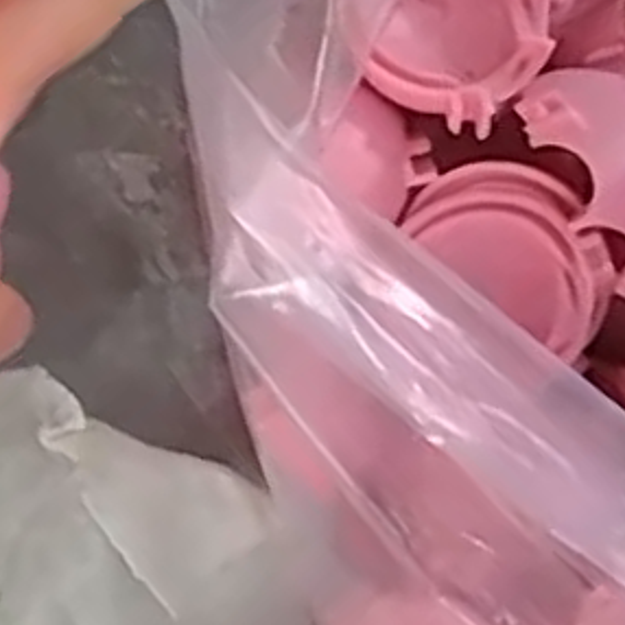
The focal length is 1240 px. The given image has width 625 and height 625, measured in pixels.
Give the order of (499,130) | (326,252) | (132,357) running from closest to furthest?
(326,252), (499,130), (132,357)

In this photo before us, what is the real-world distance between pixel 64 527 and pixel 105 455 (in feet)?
0.040

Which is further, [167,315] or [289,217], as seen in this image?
[167,315]

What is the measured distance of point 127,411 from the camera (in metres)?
0.189

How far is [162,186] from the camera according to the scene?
19.6cm

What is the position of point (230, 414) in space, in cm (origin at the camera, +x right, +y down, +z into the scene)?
(-1.3, 1.5, 19.1)

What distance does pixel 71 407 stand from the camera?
183 mm

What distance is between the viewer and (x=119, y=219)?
0.643 feet

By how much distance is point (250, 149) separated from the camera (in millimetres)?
131

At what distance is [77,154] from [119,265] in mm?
19

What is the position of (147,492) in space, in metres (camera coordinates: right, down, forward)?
(-0.024, 0.026, 0.183)

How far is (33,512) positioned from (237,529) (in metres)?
0.030

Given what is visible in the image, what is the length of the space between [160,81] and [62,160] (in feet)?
0.067

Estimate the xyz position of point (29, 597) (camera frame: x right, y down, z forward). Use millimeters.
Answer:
(-42, 42, 183)

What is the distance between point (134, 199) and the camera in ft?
0.644

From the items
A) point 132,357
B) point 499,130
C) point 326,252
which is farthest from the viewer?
point 132,357

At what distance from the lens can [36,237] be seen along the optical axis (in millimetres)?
193

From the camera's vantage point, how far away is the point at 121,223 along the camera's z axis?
19.6 centimetres

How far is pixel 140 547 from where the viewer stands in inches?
7.13

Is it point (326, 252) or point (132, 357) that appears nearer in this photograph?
point (326, 252)

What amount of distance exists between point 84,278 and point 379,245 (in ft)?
0.257
